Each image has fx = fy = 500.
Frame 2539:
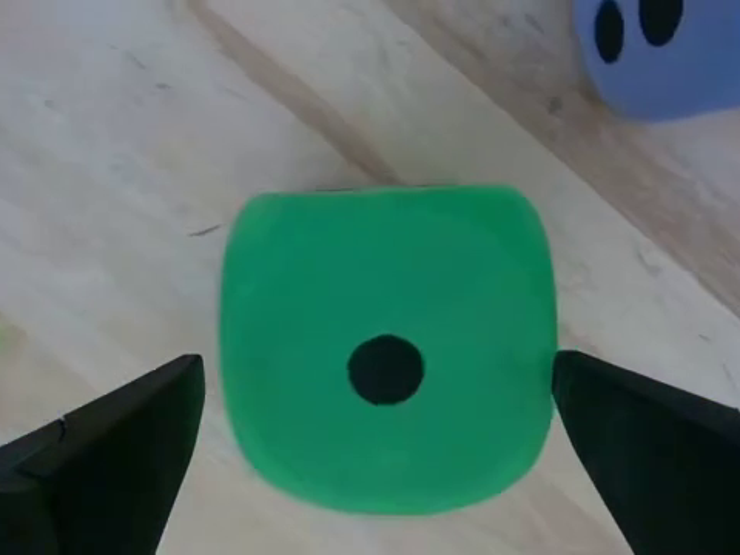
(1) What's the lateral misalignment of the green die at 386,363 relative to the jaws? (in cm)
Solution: 0.2 centimeters right
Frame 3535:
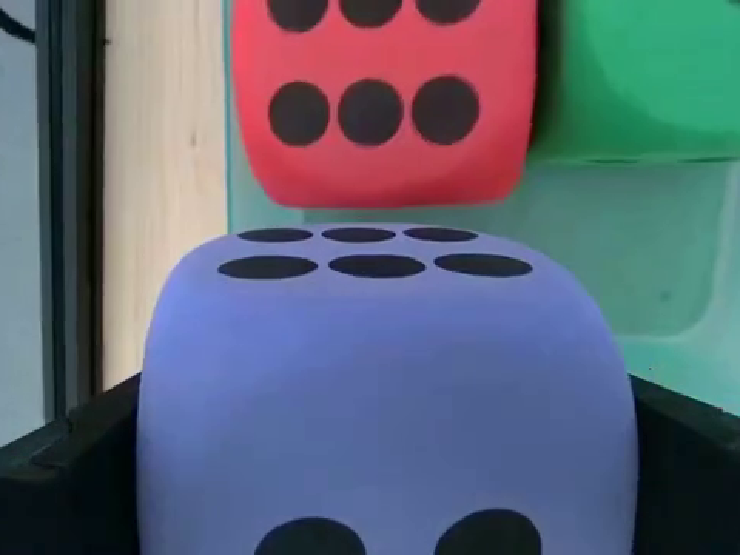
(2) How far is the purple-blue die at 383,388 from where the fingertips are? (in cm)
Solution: approx. 4.8 centimeters
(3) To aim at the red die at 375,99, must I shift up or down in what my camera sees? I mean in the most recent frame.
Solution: up
